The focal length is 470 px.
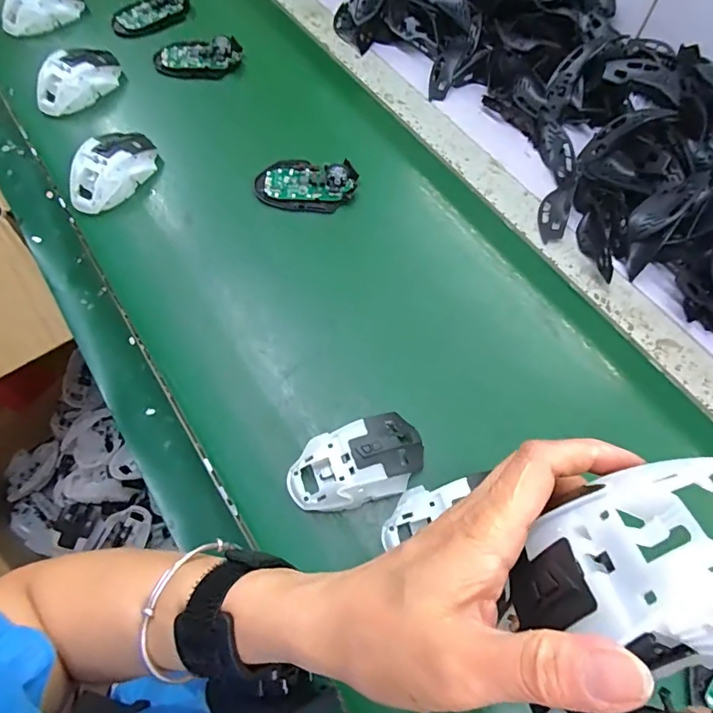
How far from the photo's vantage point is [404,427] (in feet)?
1.346

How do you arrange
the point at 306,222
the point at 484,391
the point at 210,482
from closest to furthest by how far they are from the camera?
the point at 210,482
the point at 484,391
the point at 306,222

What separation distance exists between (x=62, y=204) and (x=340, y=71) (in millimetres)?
392

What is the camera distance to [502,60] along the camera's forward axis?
2.021 feet

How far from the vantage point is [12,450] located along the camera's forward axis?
84.5 cm

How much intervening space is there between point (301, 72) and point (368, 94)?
0.328 feet

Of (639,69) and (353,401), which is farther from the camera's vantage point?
(639,69)

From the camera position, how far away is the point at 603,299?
487 mm

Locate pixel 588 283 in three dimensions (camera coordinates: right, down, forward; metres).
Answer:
(0.247, -0.078, 0.496)

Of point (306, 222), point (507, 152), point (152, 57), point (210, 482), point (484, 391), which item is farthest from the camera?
point (152, 57)

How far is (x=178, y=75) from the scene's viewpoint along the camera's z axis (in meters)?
0.624

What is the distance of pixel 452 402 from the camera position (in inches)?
17.48

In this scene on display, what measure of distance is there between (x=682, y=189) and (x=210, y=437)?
54.1cm

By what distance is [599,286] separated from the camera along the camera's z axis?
1.616 ft

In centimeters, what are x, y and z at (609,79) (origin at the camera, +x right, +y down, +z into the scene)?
(30.0, -32.9, 55.4)

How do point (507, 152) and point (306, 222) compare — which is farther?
point (507, 152)

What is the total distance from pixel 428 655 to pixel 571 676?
0.043 m

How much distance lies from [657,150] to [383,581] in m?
0.557

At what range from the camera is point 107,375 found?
438 millimetres

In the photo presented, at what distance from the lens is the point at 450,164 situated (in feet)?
1.859

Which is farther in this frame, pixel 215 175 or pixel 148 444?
pixel 215 175

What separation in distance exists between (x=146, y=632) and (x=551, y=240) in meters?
0.507

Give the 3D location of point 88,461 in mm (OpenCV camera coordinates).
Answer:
(-418, 163, 727)
